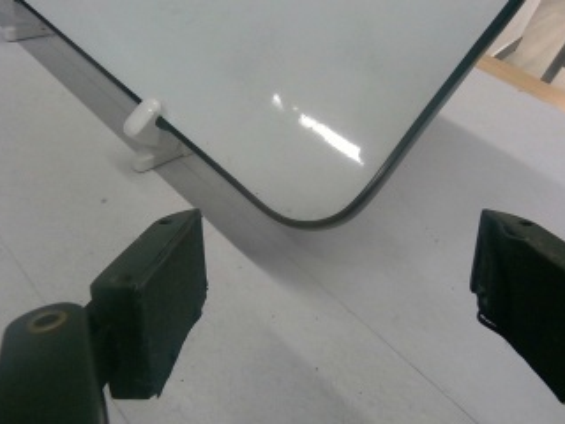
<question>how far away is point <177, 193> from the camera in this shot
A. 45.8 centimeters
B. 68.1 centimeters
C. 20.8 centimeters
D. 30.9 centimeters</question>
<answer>C</answer>
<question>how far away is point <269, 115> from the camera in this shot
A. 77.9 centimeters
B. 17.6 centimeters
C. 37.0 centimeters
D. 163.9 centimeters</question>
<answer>B</answer>
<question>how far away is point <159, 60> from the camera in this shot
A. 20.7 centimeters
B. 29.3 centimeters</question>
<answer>A</answer>
